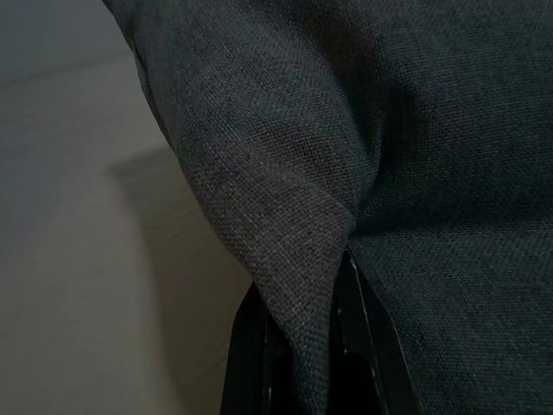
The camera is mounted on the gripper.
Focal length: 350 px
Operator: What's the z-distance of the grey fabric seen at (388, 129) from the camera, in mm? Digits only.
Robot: 89
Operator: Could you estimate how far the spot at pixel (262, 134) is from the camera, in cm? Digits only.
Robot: 8.0
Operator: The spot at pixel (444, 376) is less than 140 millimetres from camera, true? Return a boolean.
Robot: True
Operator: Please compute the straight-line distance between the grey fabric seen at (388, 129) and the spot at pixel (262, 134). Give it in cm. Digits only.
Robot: 3.3
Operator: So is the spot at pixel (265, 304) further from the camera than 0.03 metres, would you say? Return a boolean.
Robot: True
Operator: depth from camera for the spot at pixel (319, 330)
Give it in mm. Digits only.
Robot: 64
